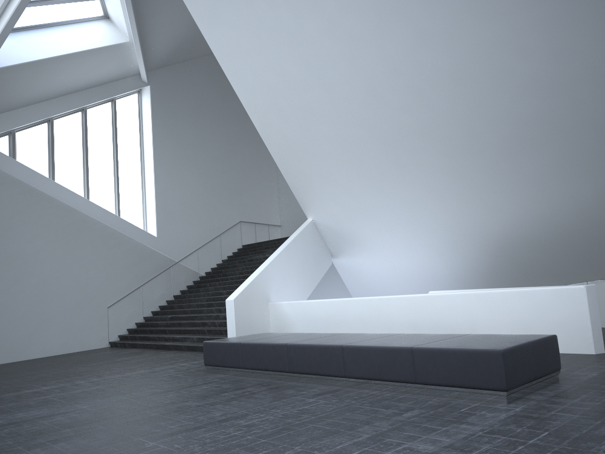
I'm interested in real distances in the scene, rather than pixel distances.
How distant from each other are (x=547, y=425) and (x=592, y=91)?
597 cm

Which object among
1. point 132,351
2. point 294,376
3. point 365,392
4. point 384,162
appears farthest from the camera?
point 132,351

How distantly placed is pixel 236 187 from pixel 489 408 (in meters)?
19.9

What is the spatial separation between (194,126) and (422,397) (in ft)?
60.1

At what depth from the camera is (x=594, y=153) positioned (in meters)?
9.52

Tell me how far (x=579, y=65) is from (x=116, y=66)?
1477 centimetres

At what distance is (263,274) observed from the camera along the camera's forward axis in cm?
1431

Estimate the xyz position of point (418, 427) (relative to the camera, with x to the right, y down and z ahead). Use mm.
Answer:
(1090, 1884, 5042)

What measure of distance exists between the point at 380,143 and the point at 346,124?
36.8 inches

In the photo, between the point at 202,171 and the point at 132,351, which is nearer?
the point at 132,351

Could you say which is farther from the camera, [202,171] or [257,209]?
[257,209]

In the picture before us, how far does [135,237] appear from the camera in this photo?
62.3 feet

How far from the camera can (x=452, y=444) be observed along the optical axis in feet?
14.6

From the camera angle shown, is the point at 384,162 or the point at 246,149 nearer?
the point at 384,162

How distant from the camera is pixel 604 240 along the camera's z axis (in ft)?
36.6

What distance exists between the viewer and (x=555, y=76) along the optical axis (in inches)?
344

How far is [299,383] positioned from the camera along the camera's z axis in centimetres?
790

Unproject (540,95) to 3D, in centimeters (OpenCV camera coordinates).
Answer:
(407, -226, 918)

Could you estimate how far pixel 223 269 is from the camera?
21.7 meters

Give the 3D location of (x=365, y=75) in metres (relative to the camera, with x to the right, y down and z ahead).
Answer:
(1.32, -3.16, 11.15)

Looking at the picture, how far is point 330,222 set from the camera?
17584mm

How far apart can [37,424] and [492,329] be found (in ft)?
24.4

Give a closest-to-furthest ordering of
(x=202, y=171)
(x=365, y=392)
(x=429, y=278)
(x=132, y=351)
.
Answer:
(x=365, y=392) < (x=132, y=351) < (x=429, y=278) < (x=202, y=171)
